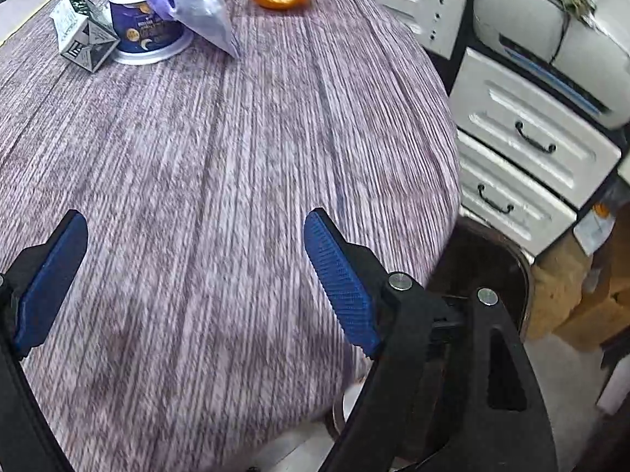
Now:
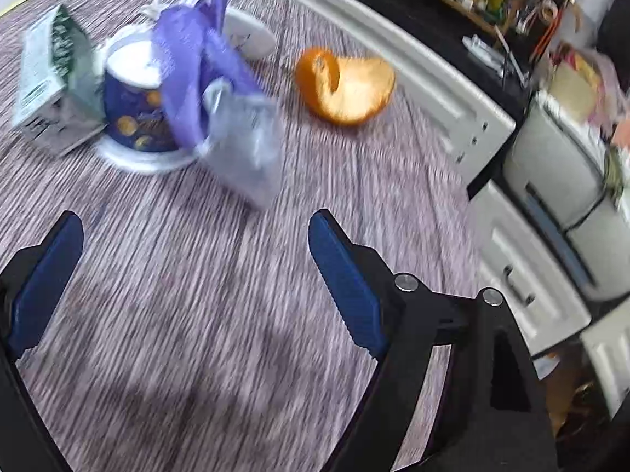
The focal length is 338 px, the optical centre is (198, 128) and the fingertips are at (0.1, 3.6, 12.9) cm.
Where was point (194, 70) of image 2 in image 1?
out of view
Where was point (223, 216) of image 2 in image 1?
[209, 69]
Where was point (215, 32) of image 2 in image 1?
out of view
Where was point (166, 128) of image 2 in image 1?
[158, 26]
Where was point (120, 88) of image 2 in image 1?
[122, 8]
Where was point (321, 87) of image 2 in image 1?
out of view
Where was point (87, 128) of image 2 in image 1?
[107, 43]
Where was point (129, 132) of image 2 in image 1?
[135, 38]
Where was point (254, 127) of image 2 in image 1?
out of view
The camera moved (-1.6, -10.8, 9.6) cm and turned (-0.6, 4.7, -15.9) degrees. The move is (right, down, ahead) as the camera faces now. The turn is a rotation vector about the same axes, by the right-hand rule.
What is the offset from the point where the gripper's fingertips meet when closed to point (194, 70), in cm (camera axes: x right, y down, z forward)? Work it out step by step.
Match in image 1: out of view, so can't triangulate
Estimated depth ~ 16.9 cm
Right of the camera = (x - centre x) * depth / focal length = (194 - 198) * 16.9 / 338 = -0.2 cm
Down from the camera = (y - centre y) * depth / focal length = (70 - 128) * 16.9 / 338 = -2.9 cm
Offset = (right, down, depth) - fingertips = (-0.2, -2.9, 16.9) - (0.1, 3.6, 12.9) = (-0.3, -6.5, 4.0) cm
Between the fingers? no
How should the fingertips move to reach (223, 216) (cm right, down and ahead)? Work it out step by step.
Match in image 1: (209, 69)
Lens distortion: small
Without the rotation = (209, 69) rotated by (0.6, -4.7, 15.9) degrees = (198, 67)
Shift in y = 67 - 216 = -149 px
Pixels from centre = 67 - 128 = -61 px
Depth = (focal length * move down - pixels from centre * move ahead) / shift = (338 * (-10.8) - (-61) * 9.6) / (-149) = (-3650.4 - (-585.6)) / (-149) = -3064.8 / (-149) = 20.6 cm
Right of the camera ~ 1.5 cm
Down from the camera ~ 5.5 cm
Offset = (right, down, depth) - fingertips = (1.5, 5.5, 20.6) - (0.1, 3.6, 12.9) = (1.4, 1.9, 7.7) cm
Between the fingers? no
